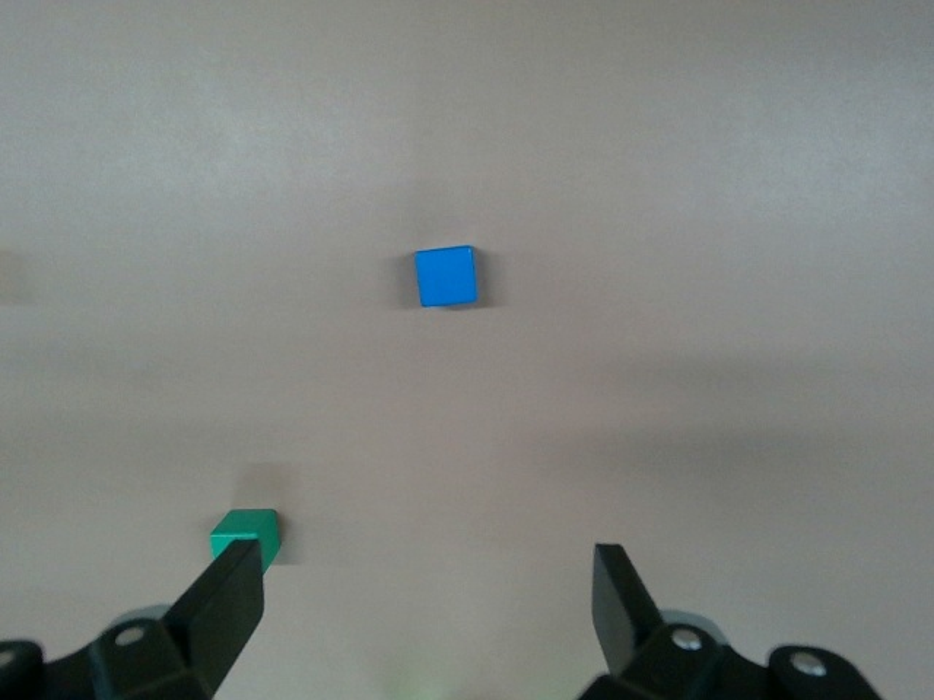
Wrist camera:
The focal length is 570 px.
Along the gripper's pointing direction, how far is the fingertip plane from the royal blue matte cube located at [445, 270]?
(1) 29.2 inches (2) 43.1 inches (3) 19.8 inches (4) 13.4 inches
(4)
From the wrist camera's point of view, how high or low is the royal blue matte cube located at [445, 270] relative to the gripper's aim?
(1) 3.6 inches down (2) 3.6 inches up
(2)
